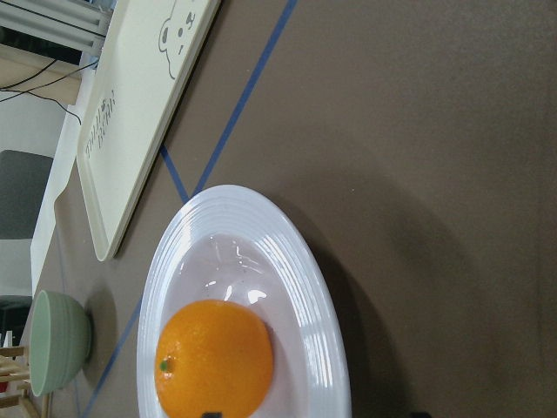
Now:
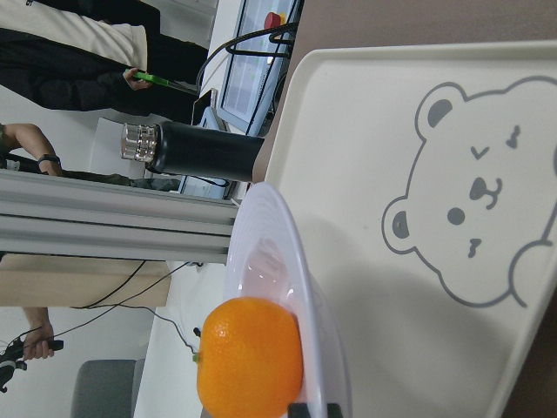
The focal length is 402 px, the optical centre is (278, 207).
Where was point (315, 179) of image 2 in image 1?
[145, 1]
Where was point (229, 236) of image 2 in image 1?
[94, 33]
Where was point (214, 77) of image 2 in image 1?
out of view
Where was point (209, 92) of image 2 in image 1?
out of view
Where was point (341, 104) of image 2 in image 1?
out of view
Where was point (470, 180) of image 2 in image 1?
[189, 14]
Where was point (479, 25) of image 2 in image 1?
out of view
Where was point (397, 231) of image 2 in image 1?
[165, 39]
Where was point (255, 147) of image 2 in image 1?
out of view
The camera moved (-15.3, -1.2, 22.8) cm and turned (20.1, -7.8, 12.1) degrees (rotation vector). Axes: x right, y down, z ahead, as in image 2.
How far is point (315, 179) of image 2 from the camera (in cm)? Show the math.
Match in image 1: (145, 1)
Lens distortion: small
Corrected for the turn = (145, 1) rotated by (-20.1, 7.8, -12.1) degrees = (192, 183)
Parallax in x = 192 − 315 = -123 px
Pixels from centre = 192 − 278 = -86 px
Depth = (focal length × move right − pixels from centre × move ahead) ÷ parallax = (402 × (-15.3) − (-86) × 22.8) ÷ (-123) = (-6150.6 − (-1960.8)) ÷ (-123) = -4189.8 ÷ (-123) = 34.1 cm
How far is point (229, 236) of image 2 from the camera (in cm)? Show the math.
Match in image 1: (94, 33)
Lens distortion: small
Corrected for the turn = (94, 33) rotated by (-20.1, 7.8, -12.1) degrees = (152, 219)
Parallax in x = 152 − 229 = -77 px
Pixels from centre = 152 − 278 = -126 px
Depth = (focal length × move right − pixels from centre × move ahead) ÷ parallax = (402 × (-15.3) − (-126) × 22.8) ÷ (-77) = (-6150.6 − (-2872.8)) ÷ (-77) = -3277.8 ÷ (-77) = 42.6 cm
